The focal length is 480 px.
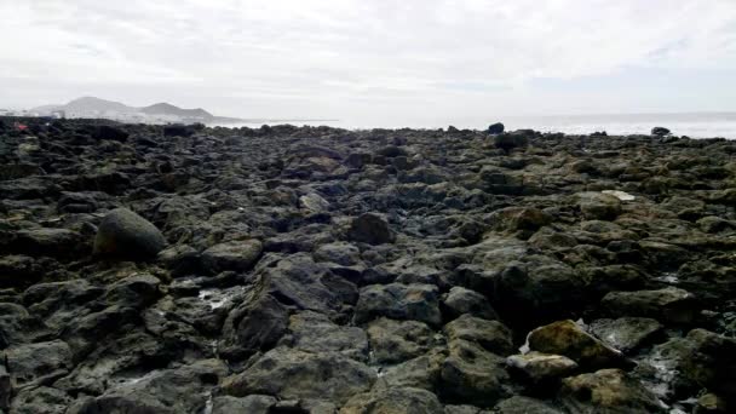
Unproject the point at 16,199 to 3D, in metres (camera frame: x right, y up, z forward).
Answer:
(-6.29, 0.14, 8.66)

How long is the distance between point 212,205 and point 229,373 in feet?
17.6

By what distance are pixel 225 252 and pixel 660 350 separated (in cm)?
501

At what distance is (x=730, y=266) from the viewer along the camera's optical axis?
5027 mm

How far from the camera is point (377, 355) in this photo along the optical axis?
13.9 feet

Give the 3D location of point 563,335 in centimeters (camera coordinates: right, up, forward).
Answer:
(155, -102, 384)

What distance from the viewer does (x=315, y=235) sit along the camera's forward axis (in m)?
7.21

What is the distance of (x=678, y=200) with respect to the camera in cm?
787

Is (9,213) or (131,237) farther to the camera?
(9,213)

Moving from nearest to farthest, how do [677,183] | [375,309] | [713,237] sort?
1. [375,309]
2. [713,237]
3. [677,183]

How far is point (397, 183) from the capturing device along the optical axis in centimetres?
1162

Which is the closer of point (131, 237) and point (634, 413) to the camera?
point (634, 413)

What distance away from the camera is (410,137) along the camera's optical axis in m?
24.0

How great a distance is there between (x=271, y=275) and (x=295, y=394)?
1910 millimetres

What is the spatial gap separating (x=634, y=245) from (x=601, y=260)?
0.66 m

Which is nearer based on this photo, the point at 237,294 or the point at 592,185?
the point at 237,294

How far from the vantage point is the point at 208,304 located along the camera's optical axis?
5.40 metres

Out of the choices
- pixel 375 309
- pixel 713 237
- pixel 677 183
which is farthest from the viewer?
pixel 677 183

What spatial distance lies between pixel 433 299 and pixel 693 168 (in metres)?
8.72

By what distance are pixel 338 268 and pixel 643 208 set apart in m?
4.89

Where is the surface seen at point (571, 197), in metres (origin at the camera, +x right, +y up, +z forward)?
(3.55, 0.16, 8.43)

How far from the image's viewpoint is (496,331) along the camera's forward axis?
14.2 feet

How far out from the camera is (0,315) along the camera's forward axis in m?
4.59
